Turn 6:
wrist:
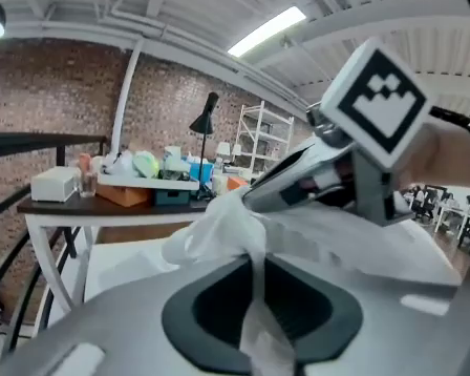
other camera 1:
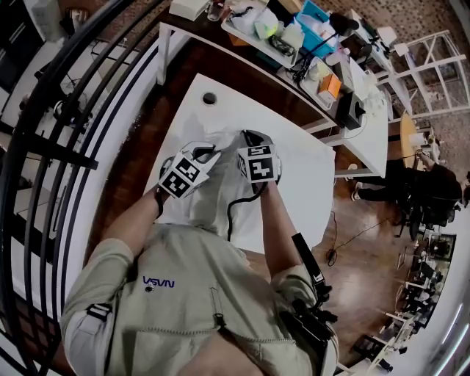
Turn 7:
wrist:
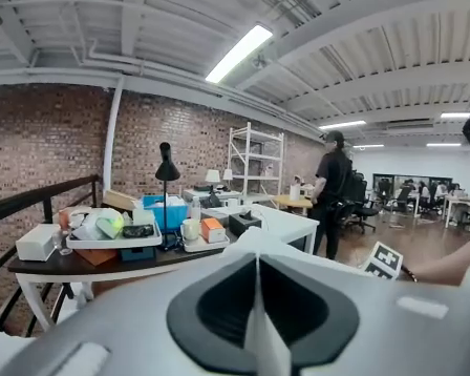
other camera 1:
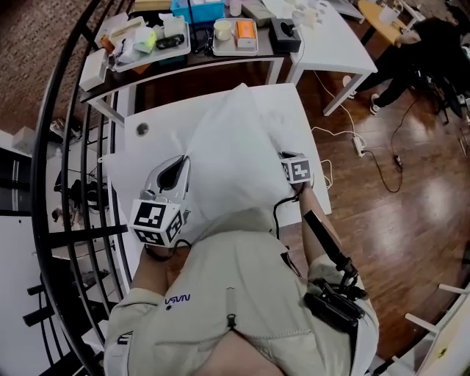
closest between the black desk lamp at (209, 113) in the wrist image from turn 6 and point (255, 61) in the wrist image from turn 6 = the black desk lamp at (209, 113) in the wrist image from turn 6
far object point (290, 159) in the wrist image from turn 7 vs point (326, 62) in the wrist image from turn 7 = point (290, 159) in the wrist image from turn 7
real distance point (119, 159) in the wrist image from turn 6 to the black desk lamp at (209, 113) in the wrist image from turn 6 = 1.4 ft
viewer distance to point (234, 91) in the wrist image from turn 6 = 9.4 ft
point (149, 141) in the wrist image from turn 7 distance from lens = 8.0 ft
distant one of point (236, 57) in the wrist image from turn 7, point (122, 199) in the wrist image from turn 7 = point (236, 57) in the wrist image from turn 7
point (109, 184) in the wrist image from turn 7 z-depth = 6.8 ft
